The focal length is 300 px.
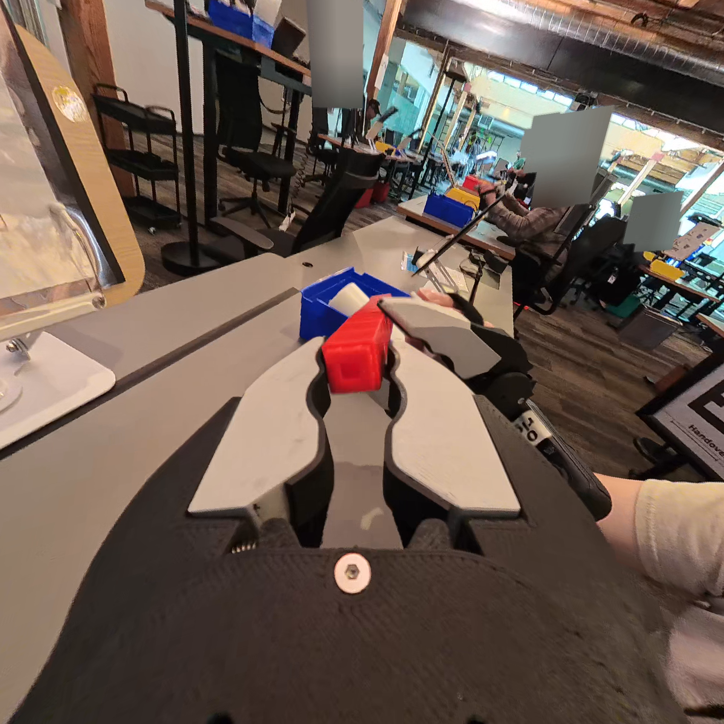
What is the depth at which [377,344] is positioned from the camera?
0.12 m

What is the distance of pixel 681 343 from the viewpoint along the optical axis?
416.5 cm

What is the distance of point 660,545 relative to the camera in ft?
1.03

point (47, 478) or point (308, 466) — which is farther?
point (47, 478)

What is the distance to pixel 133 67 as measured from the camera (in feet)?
12.20

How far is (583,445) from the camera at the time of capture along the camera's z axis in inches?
71.31

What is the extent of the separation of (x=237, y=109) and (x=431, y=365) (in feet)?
10.52

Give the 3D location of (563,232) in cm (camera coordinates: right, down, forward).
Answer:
(108.4, -69.5, 163.4)

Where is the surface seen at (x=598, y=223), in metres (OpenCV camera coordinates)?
(1.505, -0.885, 1.935)

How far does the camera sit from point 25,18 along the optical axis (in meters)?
2.78

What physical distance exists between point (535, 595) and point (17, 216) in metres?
0.43

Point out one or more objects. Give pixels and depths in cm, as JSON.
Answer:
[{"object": "framed sign", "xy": [697, 423], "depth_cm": 66.0}, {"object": "blue bin", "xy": [317, 317], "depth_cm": 55.9}, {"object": "grey table", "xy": [157, 391], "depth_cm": 41.9}, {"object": "white cylinder", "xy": [348, 299], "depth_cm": 53.3}]

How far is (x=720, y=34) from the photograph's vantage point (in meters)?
3.56

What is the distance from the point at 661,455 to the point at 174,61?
673.2cm

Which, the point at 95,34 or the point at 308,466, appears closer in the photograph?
the point at 308,466

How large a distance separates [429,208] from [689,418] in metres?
1.64

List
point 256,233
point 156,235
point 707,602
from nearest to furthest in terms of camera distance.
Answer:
point 707,602
point 256,233
point 156,235

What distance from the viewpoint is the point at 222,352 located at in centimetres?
51.4
